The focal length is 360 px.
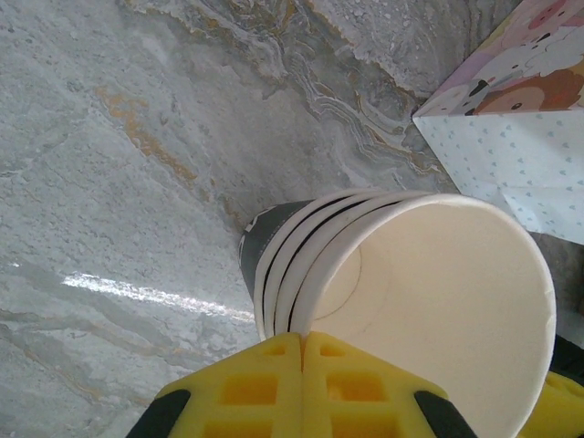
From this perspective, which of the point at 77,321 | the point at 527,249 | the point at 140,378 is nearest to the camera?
the point at 527,249

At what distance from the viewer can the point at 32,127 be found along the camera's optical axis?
0.624ft

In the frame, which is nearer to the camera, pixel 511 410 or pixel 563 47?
pixel 511 410

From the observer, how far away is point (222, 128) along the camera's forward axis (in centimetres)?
22.3

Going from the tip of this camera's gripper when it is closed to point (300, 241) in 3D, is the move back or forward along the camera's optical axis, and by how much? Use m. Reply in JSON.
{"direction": "forward", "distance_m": 0.023}

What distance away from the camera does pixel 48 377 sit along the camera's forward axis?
219 millimetres

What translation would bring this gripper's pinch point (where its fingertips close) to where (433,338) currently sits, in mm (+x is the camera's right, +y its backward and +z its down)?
(55, -52, 13)

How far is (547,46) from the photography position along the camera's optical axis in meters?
0.213

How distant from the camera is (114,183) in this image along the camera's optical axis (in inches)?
8.24

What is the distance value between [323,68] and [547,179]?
5.99 inches

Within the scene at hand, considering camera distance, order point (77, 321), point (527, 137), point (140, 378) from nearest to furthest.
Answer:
1. point (527, 137)
2. point (77, 321)
3. point (140, 378)

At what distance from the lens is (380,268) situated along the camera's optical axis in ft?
0.565

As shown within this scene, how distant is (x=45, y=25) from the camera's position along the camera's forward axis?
18.3 cm

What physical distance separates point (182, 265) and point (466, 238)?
0.174 meters

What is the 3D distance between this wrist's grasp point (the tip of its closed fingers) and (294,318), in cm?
0.9

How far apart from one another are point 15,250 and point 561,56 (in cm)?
32.3

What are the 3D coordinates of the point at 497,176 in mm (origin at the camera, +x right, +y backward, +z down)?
(133, -234, -28)

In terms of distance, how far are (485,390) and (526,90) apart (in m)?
0.161

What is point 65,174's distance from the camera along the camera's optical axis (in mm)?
200

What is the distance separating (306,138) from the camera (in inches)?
9.58

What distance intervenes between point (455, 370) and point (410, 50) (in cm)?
21.7

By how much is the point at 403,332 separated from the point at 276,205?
119 millimetres

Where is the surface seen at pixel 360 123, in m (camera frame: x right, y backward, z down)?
(0.046, -0.255, -0.068)

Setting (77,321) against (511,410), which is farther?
(77,321)

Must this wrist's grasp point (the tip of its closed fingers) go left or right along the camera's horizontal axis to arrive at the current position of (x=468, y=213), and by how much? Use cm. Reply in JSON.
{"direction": "right", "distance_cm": 5.3}

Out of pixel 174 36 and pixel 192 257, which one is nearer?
pixel 174 36

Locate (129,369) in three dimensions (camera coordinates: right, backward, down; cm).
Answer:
(-11.1, -23.5, 9.9)
